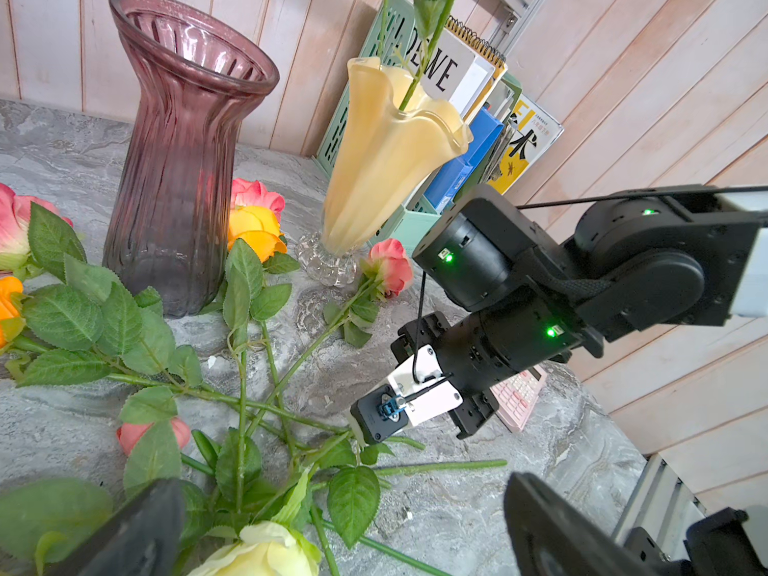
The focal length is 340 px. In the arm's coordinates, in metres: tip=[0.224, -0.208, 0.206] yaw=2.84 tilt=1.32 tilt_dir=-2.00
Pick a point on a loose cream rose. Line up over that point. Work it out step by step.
Loose cream rose: pixel (260, 557)
Where the gripper would land: (245, 567)
Error right in the picture ≈ 0.006 m
Error up in the picture ≈ 0.004 m
Picture right, in the arm's axes = (cos(yaw), sin(yaw)) = (cos(2.84), sin(2.84)) = (-0.955, 0.297)
Picture up, in the arm's axes = (-sin(yaw), cos(yaw)) = (-0.297, -0.955)
Move = error right · picture right + error up · picture up = 0.006 · (-0.955, 0.297) + 0.004 · (-0.297, -0.955) = (-0.007, -0.002) m
Target = tip + move = (0.224, -0.208) + (-0.007, -0.002) = (0.217, -0.210) m
Distance to move = √((-0.007)² + (-0.002)²) = 0.007 m
Lined up before the move (within 0.02 m)? 0.007 < 0.02, so yes
